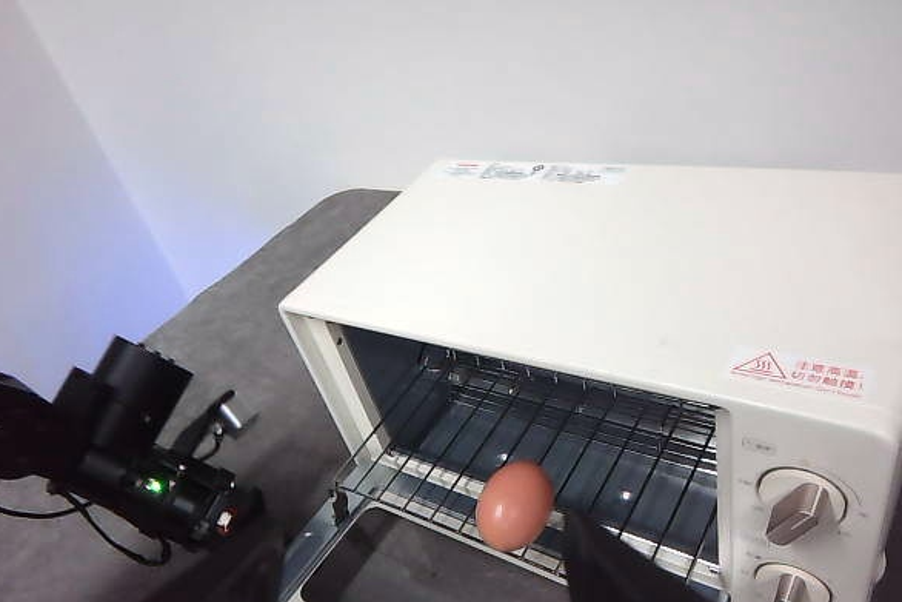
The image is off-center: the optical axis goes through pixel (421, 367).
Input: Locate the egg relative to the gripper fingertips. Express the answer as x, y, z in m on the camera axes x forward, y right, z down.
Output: (0.316, 0.059, 0.058)
